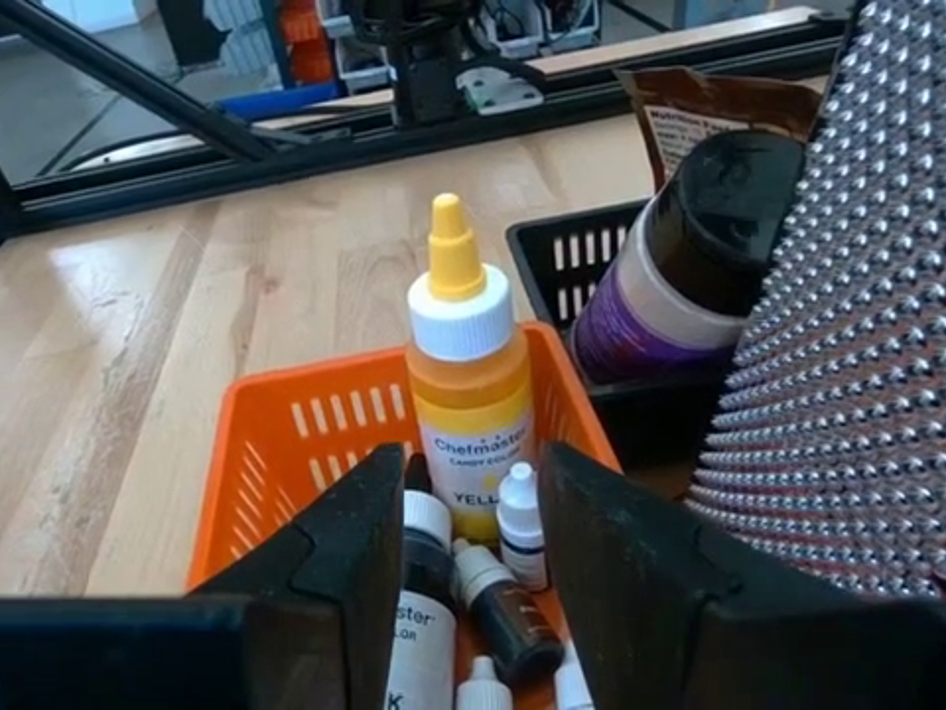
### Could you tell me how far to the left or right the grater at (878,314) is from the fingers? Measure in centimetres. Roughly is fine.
Best guess: 6 centimetres to the right.

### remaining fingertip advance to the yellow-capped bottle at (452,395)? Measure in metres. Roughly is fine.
Approx. 0.06 metres.

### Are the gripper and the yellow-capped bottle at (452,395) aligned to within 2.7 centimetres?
Yes

